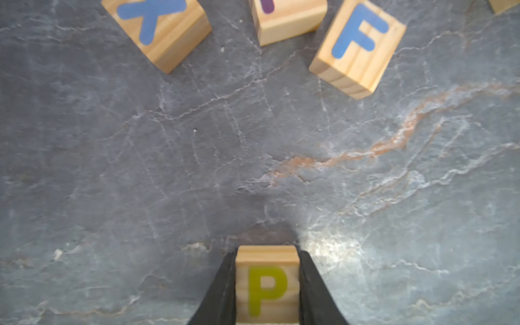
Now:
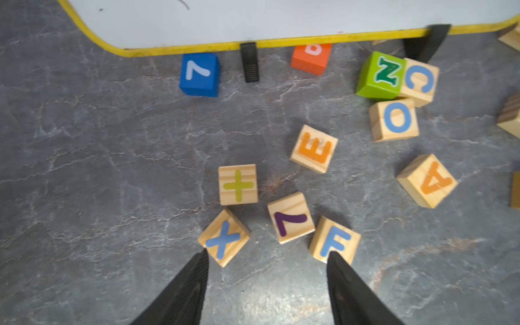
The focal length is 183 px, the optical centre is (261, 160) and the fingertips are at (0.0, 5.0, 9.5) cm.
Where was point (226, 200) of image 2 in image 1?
out of view
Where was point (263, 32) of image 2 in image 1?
out of view
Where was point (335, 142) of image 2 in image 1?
out of view
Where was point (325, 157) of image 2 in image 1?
out of view
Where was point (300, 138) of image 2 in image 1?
out of view
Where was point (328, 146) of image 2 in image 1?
out of view
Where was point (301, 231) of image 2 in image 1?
[301, 6]
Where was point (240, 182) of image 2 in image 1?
out of view
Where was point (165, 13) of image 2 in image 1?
out of view
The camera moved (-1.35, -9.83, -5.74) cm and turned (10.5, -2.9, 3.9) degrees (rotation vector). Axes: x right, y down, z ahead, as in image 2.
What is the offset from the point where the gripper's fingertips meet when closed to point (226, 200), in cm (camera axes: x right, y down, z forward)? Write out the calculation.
Match in image 1: out of view, so can't triangulate
Depth by eye ≈ 14.5 cm
Right of the camera ≈ -2.8 cm
Down from the camera ≈ 3.0 cm
From the fingertips = (right, down, depth) - fingertips = (-2.8, 3.0, 14.5) - (0.0, 5.0, 9.5) = (-2.8, -2.0, 5.0) cm
Between the fingers? no
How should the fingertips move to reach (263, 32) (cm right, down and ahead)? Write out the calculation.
Match in image 1: out of view, so can't triangulate
Depth by eye ≈ 14.5 cm
Right of the camera ≈ 0.1 cm
Down from the camera ≈ -9.5 cm
From the fingertips = (right, down, depth) - fingertips = (0.1, -9.5, 14.5) - (0.0, 5.0, 9.5) = (0.1, -14.5, 5.0) cm
Between the fingers? no
